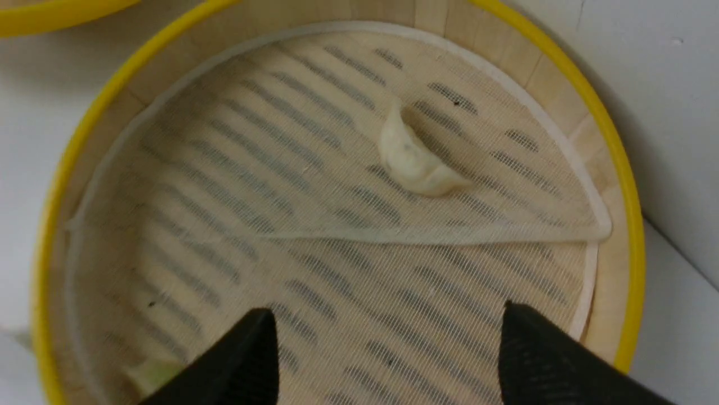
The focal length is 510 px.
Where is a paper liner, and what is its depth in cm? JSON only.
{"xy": [336, 270], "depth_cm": 26.5}
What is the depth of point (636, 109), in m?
0.252
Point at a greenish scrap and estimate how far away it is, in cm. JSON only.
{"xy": [151, 374], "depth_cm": 24.0}
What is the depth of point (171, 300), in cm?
25.8
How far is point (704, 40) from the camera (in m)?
0.197
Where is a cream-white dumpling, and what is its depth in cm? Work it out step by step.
Pixel: (416, 161)
Opposite edges: (383, 124), (444, 194)
Apparent size = sqrt((444 - 383)**2 + (194 - 124)**2) = 93 px
True size ~ 5.1 cm
Distance from the camera = focal length * true size / apparent size = 510 * 5.1 / 93 = 28.0 cm
